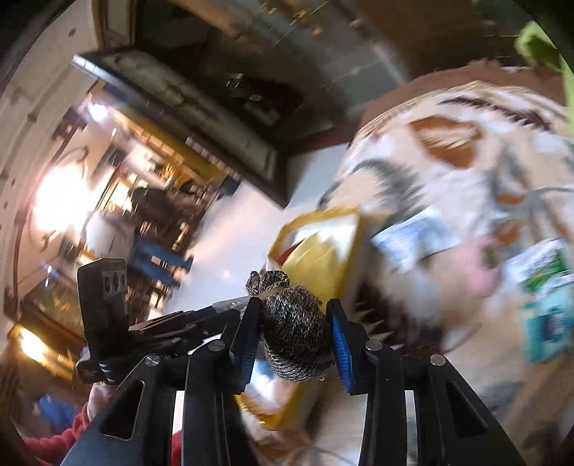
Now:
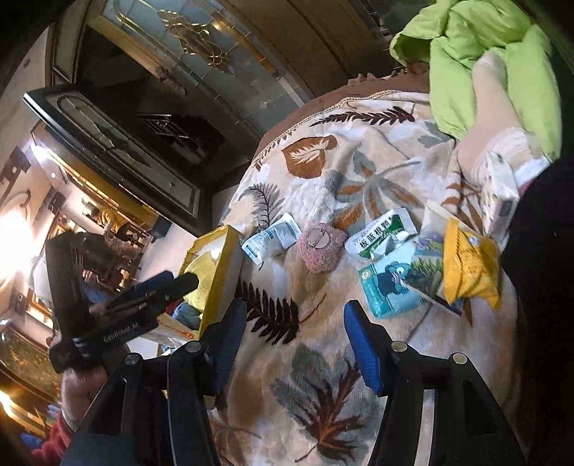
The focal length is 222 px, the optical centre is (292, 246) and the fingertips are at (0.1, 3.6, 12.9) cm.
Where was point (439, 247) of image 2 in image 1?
out of view
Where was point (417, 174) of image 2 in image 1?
[571, 203]
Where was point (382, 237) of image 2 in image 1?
[546, 272]
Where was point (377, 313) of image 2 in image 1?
[531, 358]
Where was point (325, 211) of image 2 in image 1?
[485, 217]
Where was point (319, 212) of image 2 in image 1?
[480, 216]
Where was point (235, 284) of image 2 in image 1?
[358, 284]
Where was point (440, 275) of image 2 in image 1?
out of view
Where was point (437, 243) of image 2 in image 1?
out of view
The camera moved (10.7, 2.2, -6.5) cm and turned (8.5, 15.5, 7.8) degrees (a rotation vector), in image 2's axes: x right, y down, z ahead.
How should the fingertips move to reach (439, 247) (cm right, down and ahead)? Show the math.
Same point in image 1: out of view, so can't triangulate
Estimated depth ~ 15.7 cm
Right of the camera ~ 12.3 cm
Down from the camera ~ 0.1 cm
Offset = (right, down, depth) - fingertips = (12.3, 0.1, 15.7) - (0.1, 3.6, 12.9) = (12.2, -3.5, 2.8) cm
Would the fingertips close on that exact spot? no
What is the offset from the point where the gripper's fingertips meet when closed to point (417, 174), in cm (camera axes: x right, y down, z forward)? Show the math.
Same point in image 1: (571, 203)
Lens distortion: too large to triangulate
Estimated depth ~ 23.2 cm
Right of the camera ~ 15.3 cm
Down from the camera ~ -8.9 cm
Offset = (right, down, depth) - fingertips = (15.3, -8.9, 23.2) - (0.1, 3.6, 12.9) = (15.2, -12.5, 10.3) cm
Would the fingertips close on that exact spot? no
